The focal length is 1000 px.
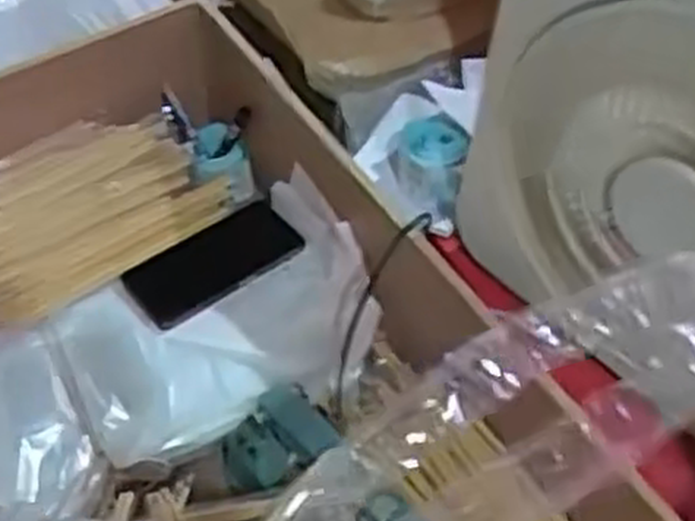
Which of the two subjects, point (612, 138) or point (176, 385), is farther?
point (176, 385)

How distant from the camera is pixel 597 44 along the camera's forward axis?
0.648 metres

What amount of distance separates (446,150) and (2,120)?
0.432 meters

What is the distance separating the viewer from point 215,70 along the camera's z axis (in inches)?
37.90

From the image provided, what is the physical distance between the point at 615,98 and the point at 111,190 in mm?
502

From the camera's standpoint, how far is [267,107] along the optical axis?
37.46 inches

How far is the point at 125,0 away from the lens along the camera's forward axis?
1.436 m

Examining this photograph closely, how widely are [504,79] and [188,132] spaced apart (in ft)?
1.312

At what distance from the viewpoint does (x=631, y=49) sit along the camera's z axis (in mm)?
637

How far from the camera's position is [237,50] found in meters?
0.931

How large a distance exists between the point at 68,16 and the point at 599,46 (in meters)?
0.956

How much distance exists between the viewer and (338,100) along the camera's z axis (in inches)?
63.42

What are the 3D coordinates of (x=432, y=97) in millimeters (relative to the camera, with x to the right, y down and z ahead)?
(73, -148, 928)

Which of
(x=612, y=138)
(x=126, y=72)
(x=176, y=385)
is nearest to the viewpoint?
(x=612, y=138)

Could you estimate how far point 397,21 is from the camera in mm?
1600

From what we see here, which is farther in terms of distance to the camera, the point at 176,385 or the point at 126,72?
the point at 126,72

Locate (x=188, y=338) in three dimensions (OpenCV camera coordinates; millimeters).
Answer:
(-141, 69, 868)

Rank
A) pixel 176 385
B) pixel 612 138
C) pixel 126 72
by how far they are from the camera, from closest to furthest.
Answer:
1. pixel 612 138
2. pixel 176 385
3. pixel 126 72

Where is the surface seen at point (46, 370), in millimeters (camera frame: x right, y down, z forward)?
(-268, 98, 863)

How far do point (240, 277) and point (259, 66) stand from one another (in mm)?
199

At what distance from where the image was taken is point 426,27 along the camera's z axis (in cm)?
159.5

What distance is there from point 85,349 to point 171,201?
0.572ft
